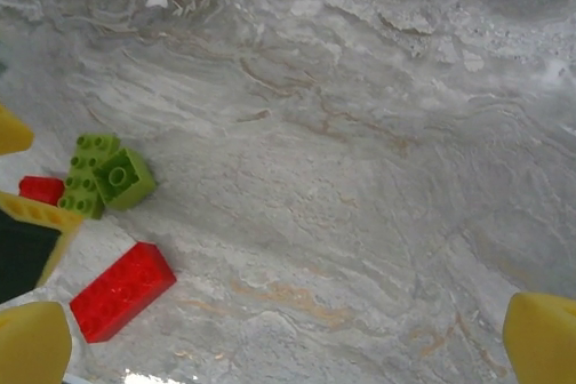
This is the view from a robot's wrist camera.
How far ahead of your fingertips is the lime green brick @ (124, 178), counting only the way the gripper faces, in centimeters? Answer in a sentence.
To be level with the lime green brick @ (124, 178), the gripper must still advance 21.0 centimeters.
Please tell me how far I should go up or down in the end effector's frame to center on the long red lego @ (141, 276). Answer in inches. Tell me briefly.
Go 4.7 inches down.
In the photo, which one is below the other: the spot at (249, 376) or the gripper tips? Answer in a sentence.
The spot at (249, 376) appears below the gripper tips in the photo.
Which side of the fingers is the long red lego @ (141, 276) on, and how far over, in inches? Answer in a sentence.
The lateral shift required before the jaws line up with the long red lego @ (141, 276) is 3.5 inches to the left.
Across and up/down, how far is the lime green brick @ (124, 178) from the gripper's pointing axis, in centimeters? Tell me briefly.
Move 11.3 centimeters to the left and 8.1 centimeters down.
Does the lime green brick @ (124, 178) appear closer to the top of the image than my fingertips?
Yes.
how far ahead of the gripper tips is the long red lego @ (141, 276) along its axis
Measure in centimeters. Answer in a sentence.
Only counting the approach direction, the long red lego @ (141, 276) is forward of the fingertip plane by 15.1 centimeters.
